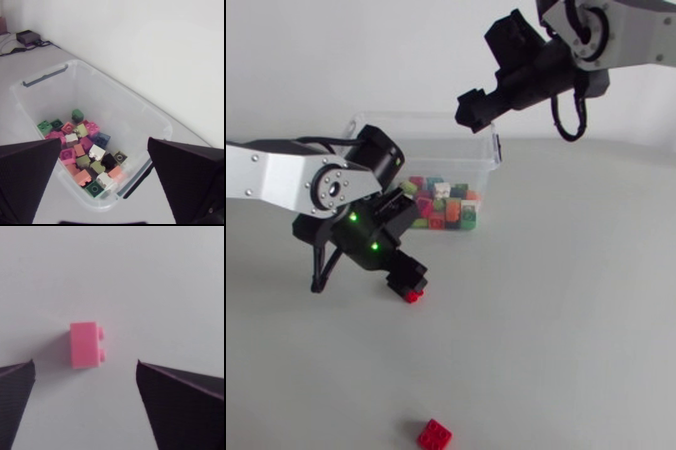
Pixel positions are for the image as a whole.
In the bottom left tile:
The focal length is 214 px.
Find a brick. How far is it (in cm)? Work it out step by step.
Location: (86, 346)
Endpoints: (85, 321), (88, 368)
Size in pixels = sqrt((88 - 85)**2 + (368 - 321)**2) = 47 px
Actual size ~ 3.2 cm
Distance = focal length * actual size / size in pixels = 214 * 3.2 / 47 = 14.6 cm
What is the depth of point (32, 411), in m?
0.164
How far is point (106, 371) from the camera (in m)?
0.172
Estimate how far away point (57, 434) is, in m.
0.160
